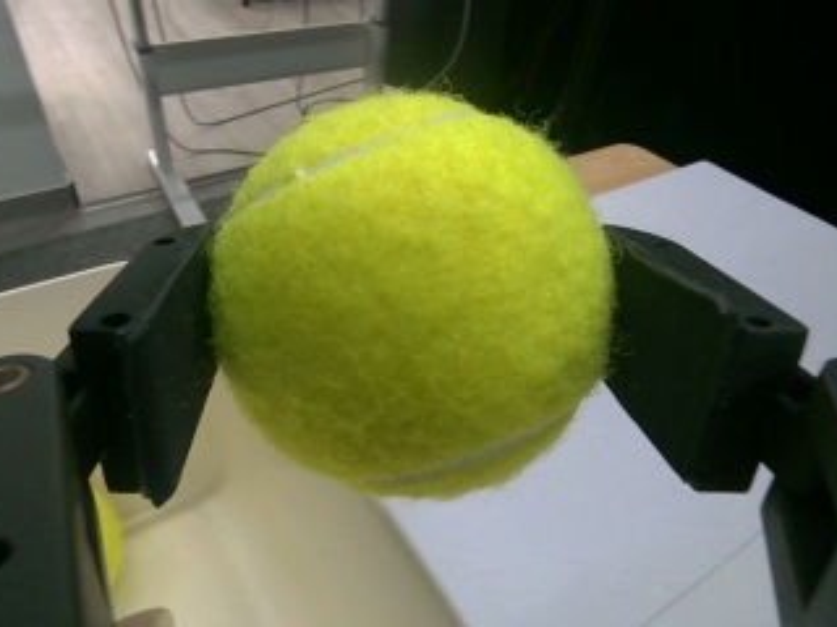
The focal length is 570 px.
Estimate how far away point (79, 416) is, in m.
0.07
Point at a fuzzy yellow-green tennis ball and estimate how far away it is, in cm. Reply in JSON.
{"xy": [411, 265], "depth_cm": 8.1}
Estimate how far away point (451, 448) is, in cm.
8.9
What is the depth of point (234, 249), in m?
0.09
